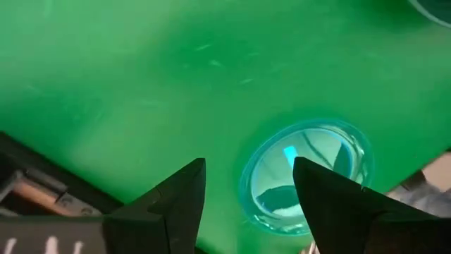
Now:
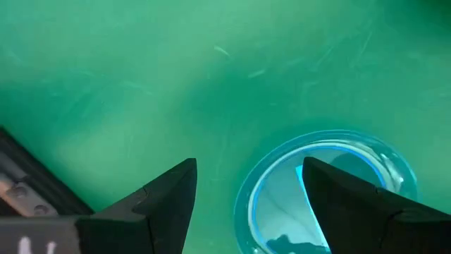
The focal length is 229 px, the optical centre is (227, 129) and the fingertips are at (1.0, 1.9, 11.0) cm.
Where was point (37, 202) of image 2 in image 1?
[82, 207]
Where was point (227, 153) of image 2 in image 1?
[227, 145]
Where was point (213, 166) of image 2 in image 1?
[217, 156]
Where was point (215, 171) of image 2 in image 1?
[219, 159]
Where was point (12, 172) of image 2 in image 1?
[52, 185]
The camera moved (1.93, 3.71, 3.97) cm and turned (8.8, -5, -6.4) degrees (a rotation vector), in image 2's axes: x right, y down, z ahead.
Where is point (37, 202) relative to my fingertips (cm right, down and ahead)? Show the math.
Match in image 1: (82, 207)
Lens distortion: small
With the camera's turn undone = (82, 207) rotated by (-8.8, 5, 6.4) degrees = (91, 227)
Parallax in x = 91 - 37 = 54 px
Pixels from centre = 91 - 227 = -136 px
Depth = (focal length · move right - pixels from centre · move ahead) / parallax = (229 · 1.93 - (-136) · 3.97) / 54 = (441.97 - (-539.92)) / 54 = 981.89 / 54 = 18.2 cm
Right of the camera ≈ -15.3 cm
Down from the camera ≈ 5.9 cm
From the fingertips = (right, down, depth) - fingertips = (-15.3, 5.9, 18.2) - (1.0, 1.9, 11.0) = (-16.3, 4.0, 7.2) cm
Between the fingers? no
